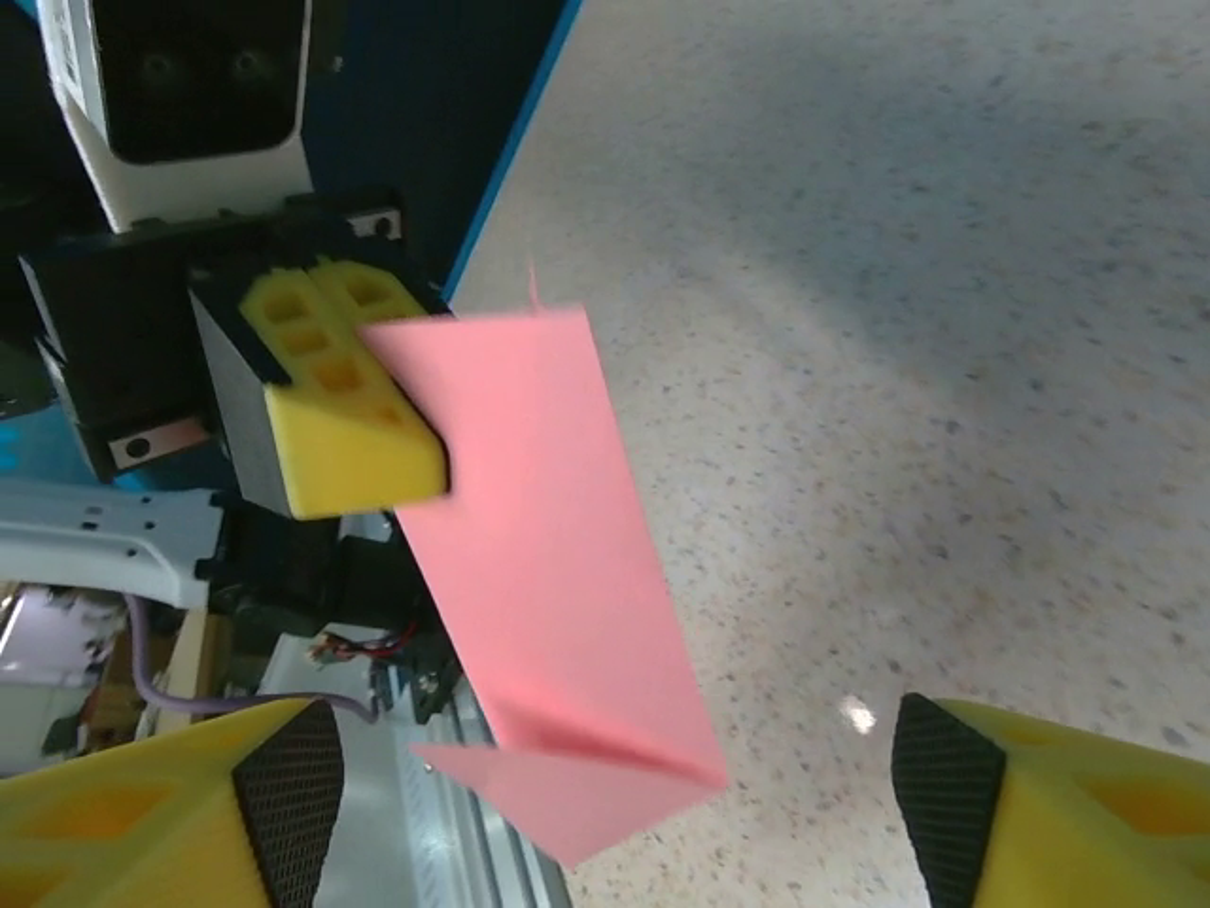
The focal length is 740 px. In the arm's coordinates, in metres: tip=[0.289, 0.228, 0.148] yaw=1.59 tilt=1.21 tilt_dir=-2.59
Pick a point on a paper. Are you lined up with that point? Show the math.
Paper: pixel (535, 553)
Where the gripper would land if lowered vertically: (1124, 778)
Gap right in the picture ≈ -0.045 m
Gap up in the picture ≈ 0.041 m
Picture right, in the arm's axes = (cos(yaw), sin(yaw)) = (cos(1.59), sin(1.59)) = (-0.019, 1.000)
Picture up, in the arm's axes = (-sin(yaw), cos(yaw)) = (-1.000, -0.019)
Move = gap right * picture right + gap up * picture up = -0.045 * (-0.019, 1.000) + 0.041 * (-1.000, -0.019) = (-0.040, -0.046) m
New position = tip + move = (0.289, 0.228) + (-0.040, -0.046) = (0.249, 0.182) m
Length of the move = sqrt((-0.040)^2 + (-0.046)^2) = 0.061 m
Lined up (within 0.02 m)? 0.061 >= 0.02, so no
